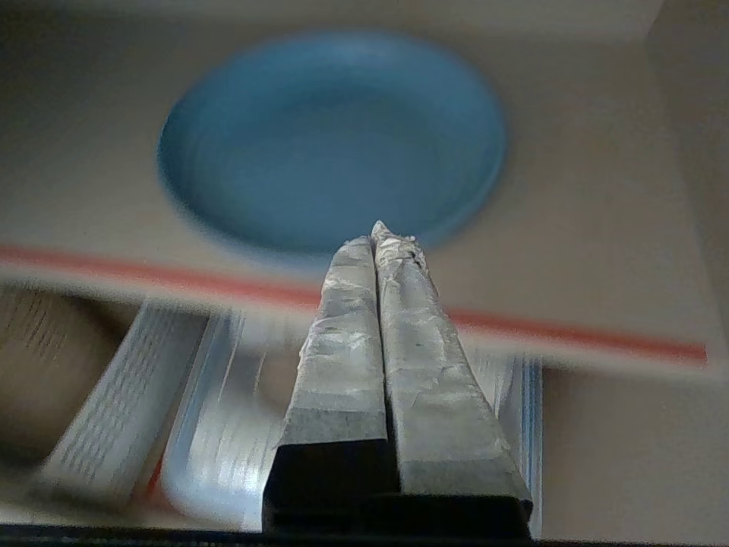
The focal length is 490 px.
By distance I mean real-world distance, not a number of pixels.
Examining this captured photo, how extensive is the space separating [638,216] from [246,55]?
26.9 centimetres

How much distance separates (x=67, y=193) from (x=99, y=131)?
0.196 ft

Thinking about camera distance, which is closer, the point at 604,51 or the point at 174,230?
the point at 174,230

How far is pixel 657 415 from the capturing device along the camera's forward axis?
278 mm

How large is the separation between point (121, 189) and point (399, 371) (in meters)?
0.28

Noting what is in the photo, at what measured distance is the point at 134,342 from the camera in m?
0.48

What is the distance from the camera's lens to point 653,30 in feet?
1.18

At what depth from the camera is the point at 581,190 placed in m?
0.29

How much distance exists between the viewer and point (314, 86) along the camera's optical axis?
0.35 meters

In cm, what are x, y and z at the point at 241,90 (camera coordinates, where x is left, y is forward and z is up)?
(8.5, 33.2, 12.7)

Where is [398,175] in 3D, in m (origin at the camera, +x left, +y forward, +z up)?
(-0.020, 0.302, 0.060)

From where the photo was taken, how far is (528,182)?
295 mm

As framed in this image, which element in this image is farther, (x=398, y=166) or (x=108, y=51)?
(x=108, y=51)

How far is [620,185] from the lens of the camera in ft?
0.96

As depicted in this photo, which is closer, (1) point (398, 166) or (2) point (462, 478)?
(2) point (462, 478)

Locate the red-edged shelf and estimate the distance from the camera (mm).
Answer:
(530, 333), 239 mm

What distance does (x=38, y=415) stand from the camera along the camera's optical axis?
407 mm

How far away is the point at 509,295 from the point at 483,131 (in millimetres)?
110
